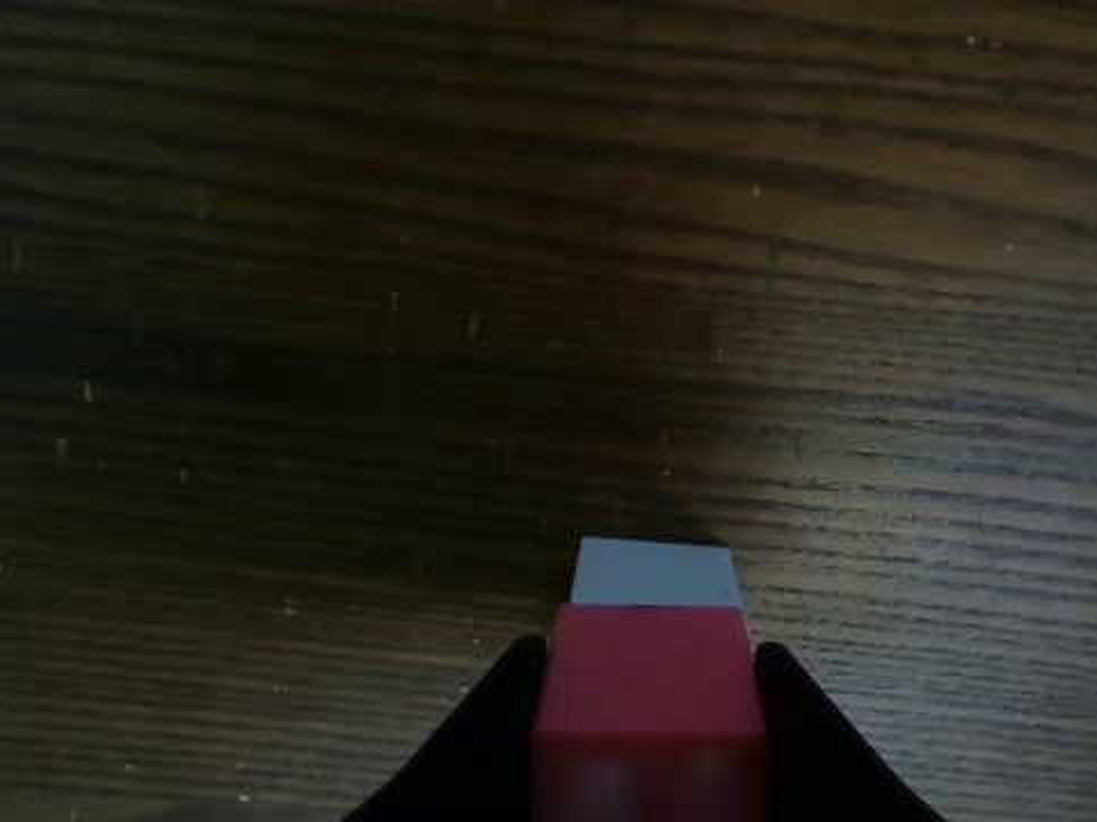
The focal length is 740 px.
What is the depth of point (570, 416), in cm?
12.3
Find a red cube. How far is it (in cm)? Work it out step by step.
Position in the image: (647, 722)
Endpoints: (538, 713), (759, 713)
Span in pixels = 759 - 538 = 221 px
Physical span ≈ 2.3 cm
Depth = focal length × physical span / span in pixels = 740 × 2.3 / 221 = 7.7 cm
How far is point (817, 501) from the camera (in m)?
0.127
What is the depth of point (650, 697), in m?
0.081
